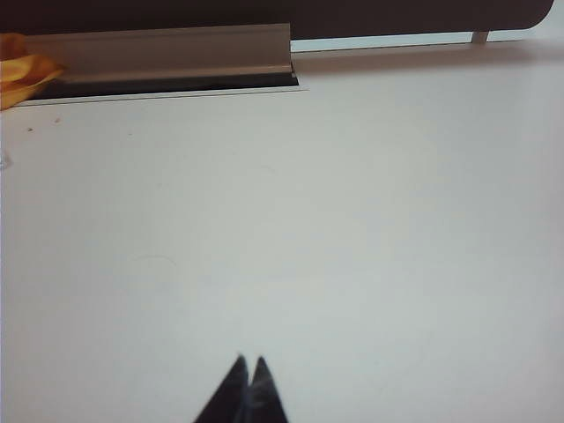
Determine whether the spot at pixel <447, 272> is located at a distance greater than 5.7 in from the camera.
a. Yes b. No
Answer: a. Yes
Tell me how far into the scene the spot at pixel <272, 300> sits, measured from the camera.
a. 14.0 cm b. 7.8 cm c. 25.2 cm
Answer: c. 25.2 cm
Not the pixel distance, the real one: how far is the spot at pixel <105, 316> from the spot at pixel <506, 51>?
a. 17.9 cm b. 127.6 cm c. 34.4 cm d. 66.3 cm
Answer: d. 66.3 cm
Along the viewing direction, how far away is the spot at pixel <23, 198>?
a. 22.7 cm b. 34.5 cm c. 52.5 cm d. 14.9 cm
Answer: b. 34.5 cm
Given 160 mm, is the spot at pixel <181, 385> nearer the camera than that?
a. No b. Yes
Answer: a. No
